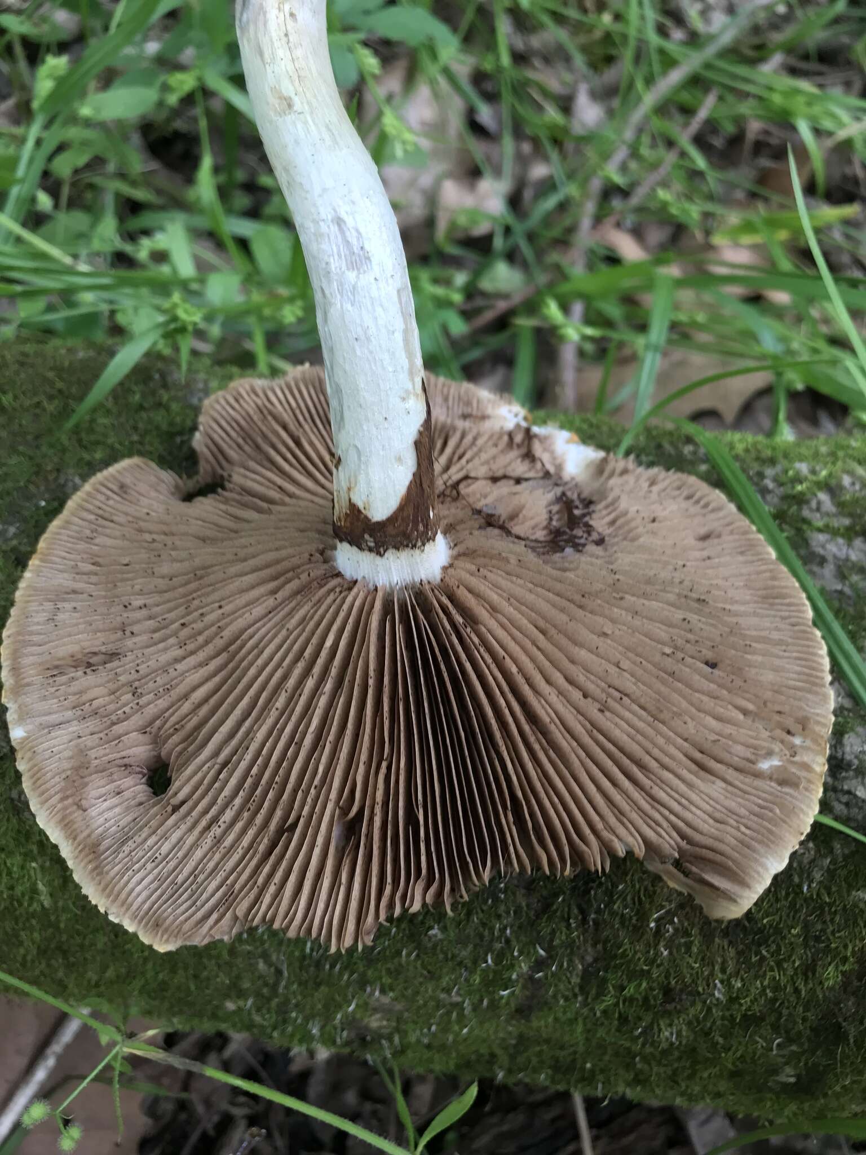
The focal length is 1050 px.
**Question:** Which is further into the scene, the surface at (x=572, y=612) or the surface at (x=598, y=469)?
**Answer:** the surface at (x=598, y=469)

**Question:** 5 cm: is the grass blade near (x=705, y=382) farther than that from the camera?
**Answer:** yes

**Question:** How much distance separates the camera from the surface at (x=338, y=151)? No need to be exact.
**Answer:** 9 cm

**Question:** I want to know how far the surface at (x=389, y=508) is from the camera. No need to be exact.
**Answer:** 10 cm

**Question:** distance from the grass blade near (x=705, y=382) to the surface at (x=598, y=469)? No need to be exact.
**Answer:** 2 cm

